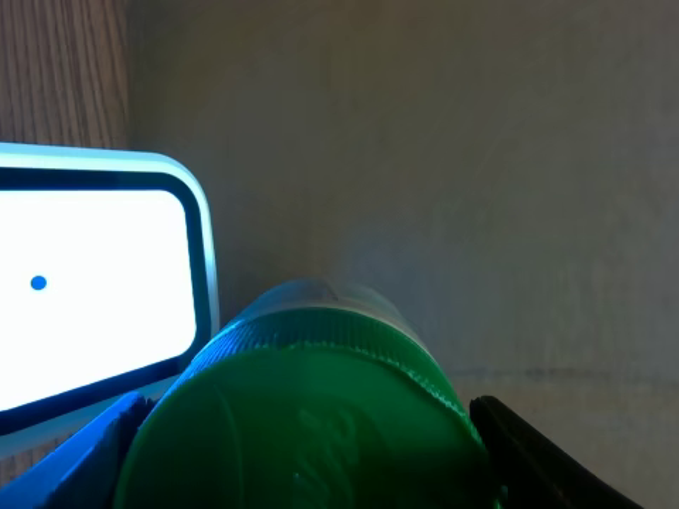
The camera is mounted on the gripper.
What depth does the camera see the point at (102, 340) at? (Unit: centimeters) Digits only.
14.4
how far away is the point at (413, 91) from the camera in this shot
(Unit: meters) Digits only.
0.228
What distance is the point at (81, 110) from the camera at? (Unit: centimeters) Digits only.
23.1
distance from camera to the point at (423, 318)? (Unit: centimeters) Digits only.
21.7
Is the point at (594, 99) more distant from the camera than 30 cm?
No
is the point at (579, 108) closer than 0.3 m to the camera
Yes
